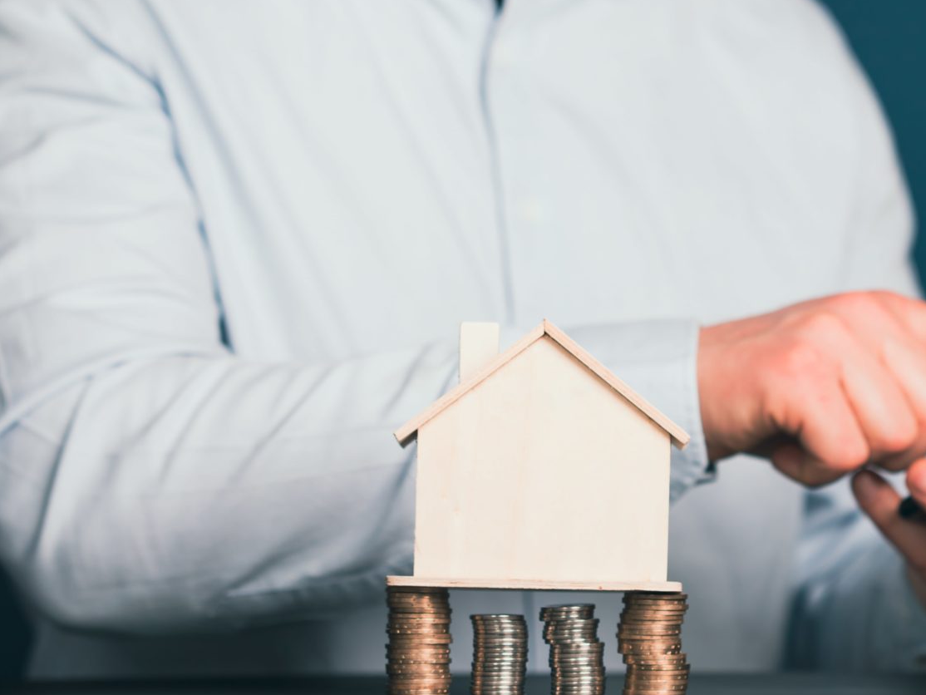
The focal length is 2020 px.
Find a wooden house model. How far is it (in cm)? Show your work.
Pixel: (539, 475)
Opposite edges: (436, 401), (679, 586)
Span in the image = √((679 - 436)² + (586 - 401)²) = 305 px
Physical span ≈ 10.1 cm
Distance from the camera = focal length × physical span / span in the image = 2020 × 10.1 / 305 = 66.9 cm
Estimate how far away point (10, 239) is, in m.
0.924
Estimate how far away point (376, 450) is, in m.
0.807
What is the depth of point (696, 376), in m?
0.774
